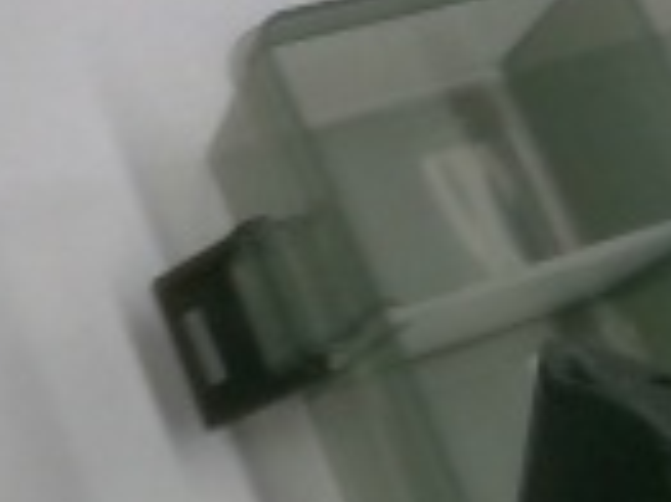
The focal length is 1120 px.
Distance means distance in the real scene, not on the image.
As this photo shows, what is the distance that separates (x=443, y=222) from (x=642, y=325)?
39 mm

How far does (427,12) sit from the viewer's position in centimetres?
18.9

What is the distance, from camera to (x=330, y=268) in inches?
6.43

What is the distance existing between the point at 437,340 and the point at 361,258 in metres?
0.035

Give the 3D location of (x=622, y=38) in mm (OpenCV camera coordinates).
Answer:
(45, -34, 199)

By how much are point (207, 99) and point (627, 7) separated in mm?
71

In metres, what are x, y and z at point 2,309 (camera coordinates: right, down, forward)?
(-0.056, 0.010, 0.181)

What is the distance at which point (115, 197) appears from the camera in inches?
7.71

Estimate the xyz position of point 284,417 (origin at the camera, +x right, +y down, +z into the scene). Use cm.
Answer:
(-0.9, 2.8, 19.1)

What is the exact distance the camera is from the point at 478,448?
0.201 m

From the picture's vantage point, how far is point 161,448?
18.3cm

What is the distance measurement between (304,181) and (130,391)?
48 millimetres

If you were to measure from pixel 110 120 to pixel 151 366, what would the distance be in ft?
0.152

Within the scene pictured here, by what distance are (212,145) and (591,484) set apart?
0.388ft

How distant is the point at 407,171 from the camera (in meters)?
0.216

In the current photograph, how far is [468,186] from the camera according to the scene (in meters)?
0.219

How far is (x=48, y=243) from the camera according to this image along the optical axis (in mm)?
188

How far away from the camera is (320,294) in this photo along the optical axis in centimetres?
16.5
